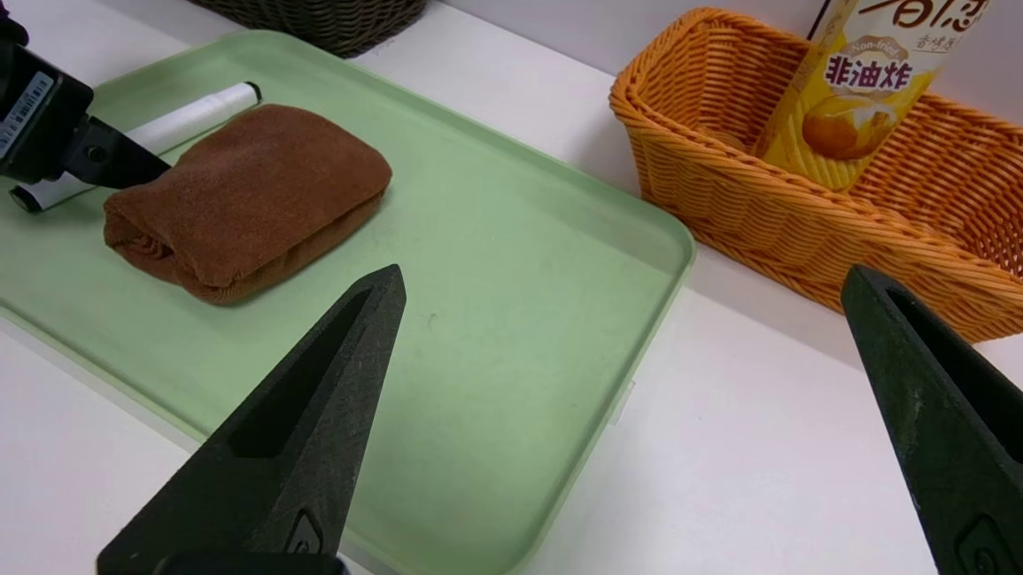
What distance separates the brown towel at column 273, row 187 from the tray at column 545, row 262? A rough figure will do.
About 15 centimeters, straight-line.

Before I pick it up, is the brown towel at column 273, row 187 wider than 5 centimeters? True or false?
True

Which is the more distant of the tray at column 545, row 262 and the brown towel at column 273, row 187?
the tray

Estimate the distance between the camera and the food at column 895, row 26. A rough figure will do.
About 28 centimeters from the camera.

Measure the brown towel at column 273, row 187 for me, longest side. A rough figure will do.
Best guess, 13 centimeters.

